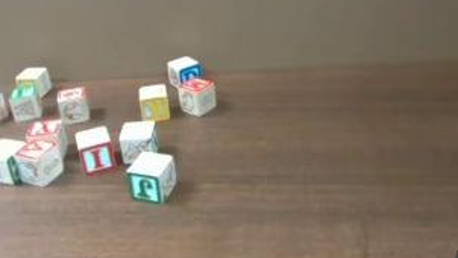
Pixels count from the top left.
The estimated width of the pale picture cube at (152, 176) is 4.2 centimetres.
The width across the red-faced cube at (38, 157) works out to 3.7 centimetres.
